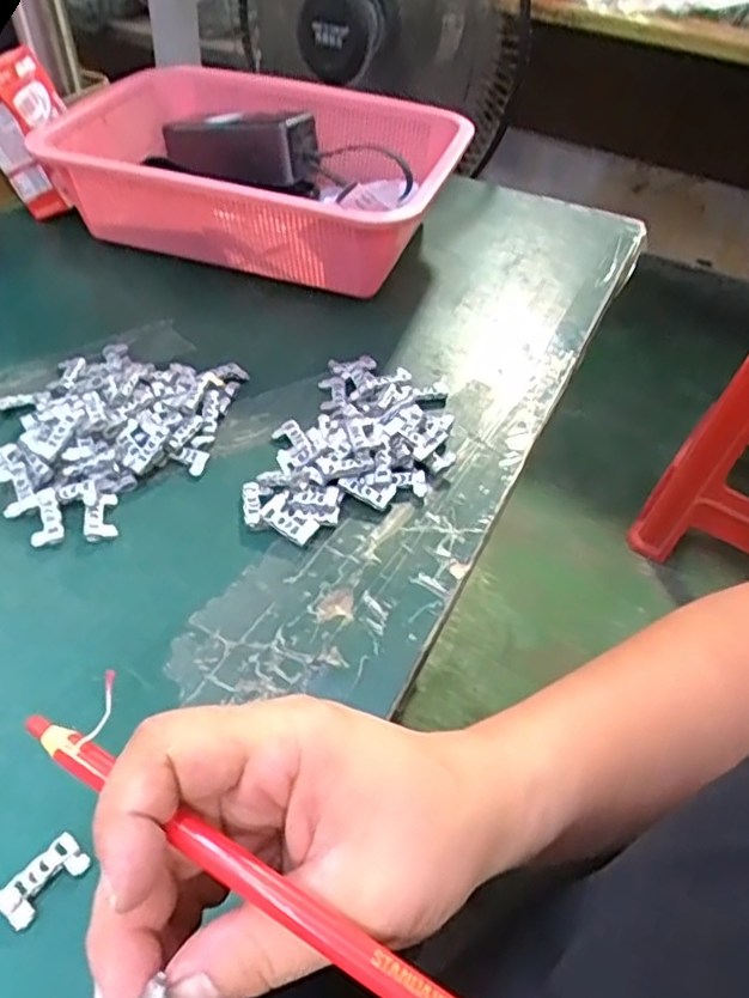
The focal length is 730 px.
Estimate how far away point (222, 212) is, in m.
0.535
